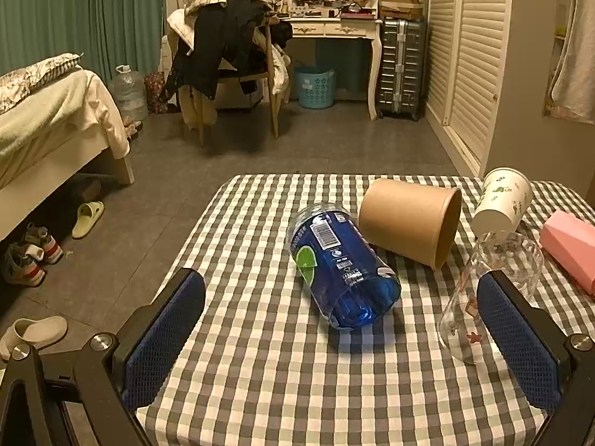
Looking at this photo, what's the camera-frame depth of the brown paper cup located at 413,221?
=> 0.296 m
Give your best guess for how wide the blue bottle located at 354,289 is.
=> 0.060 m
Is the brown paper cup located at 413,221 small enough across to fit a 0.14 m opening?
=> Yes
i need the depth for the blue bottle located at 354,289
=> 0.234 m
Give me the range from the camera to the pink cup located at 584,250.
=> 0.272 m
